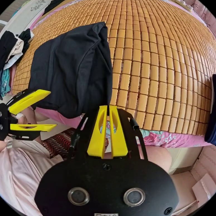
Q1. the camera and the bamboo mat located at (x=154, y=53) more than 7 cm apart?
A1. yes

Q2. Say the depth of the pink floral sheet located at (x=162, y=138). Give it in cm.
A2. 16 cm

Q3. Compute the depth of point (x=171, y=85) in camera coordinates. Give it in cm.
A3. 14 cm

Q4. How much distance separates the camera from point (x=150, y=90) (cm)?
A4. 16 cm

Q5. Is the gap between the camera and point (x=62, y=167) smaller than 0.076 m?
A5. yes

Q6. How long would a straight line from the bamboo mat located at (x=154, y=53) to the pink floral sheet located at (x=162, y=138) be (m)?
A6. 0.21 m

